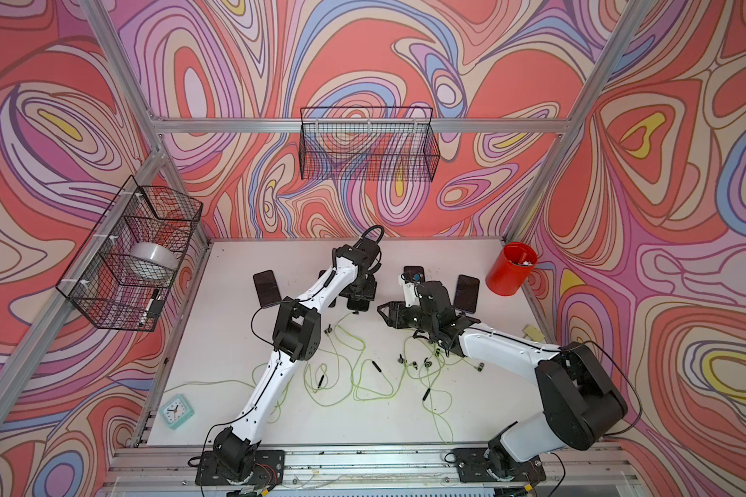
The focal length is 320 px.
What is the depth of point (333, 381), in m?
0.881
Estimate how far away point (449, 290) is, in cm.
107.3
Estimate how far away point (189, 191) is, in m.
1.100
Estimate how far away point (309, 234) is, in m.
1.252
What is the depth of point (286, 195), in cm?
111.2
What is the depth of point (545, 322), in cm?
105.2
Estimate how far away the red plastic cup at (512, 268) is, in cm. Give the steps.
Opposite edges: (497, 293), (526, 243)
Physical size ≈ 18.5 cm
Size in pixels = sqrt((526 - 497)^2 + (293 - 243)^2) = 58 px
Depth = focal length * physical size / size in pixels = 320 * 18.5 / 58 = 102.1 cm
